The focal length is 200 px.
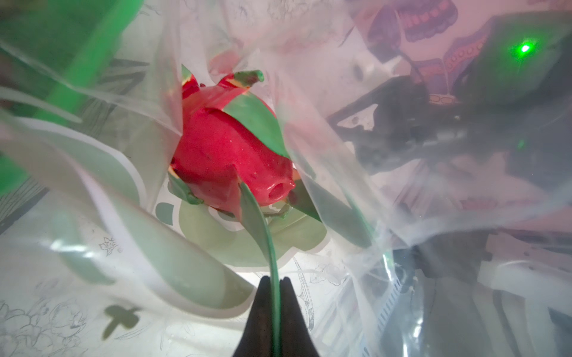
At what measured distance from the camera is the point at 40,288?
0.188 metres

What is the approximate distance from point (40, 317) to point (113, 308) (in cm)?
5.4

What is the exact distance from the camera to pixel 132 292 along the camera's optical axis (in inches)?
8.67

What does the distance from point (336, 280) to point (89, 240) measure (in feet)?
1.153

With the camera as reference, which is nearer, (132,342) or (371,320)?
(132,342)

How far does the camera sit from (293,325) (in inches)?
2.55

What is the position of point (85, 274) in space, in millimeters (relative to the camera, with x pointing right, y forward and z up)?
(-195, 204, -96)

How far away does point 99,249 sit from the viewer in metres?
0.212

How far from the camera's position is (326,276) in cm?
34.5

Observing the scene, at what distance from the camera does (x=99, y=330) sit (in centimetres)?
20.4

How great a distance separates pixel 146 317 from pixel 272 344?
0.788 ft

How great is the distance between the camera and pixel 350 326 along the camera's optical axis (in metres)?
0.351

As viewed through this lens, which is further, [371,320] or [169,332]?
[371,320]

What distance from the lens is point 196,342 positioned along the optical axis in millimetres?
241

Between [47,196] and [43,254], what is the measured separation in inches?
2.07

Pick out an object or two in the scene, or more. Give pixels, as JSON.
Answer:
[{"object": "magenta dragon fruit", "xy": [229, 154]}]

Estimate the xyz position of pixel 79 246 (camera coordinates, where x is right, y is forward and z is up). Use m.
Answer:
(-0.201, 0.205, -0.069)

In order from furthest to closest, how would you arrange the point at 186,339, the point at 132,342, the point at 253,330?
the point at 186,339, the point at 132,342, the point at 253,330
